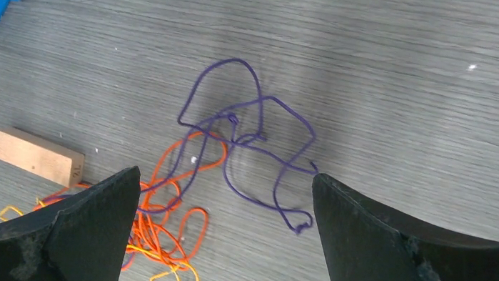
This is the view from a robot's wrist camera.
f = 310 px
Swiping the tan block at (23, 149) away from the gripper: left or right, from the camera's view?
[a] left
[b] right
[a] left
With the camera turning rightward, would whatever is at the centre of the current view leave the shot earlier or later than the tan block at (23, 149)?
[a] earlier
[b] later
[b] later
